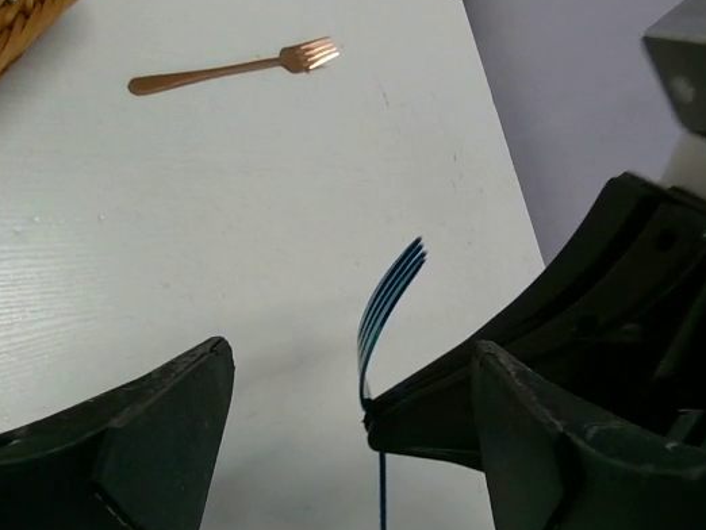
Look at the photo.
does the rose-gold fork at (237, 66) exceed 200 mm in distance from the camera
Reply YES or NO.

YES

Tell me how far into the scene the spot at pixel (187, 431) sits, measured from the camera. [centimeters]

11 cm

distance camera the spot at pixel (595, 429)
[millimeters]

80 mm

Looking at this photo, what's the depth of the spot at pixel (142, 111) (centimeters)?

36 cm

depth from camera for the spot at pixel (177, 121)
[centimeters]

38 cm

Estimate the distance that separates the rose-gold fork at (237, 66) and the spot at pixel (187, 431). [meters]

0.37 m

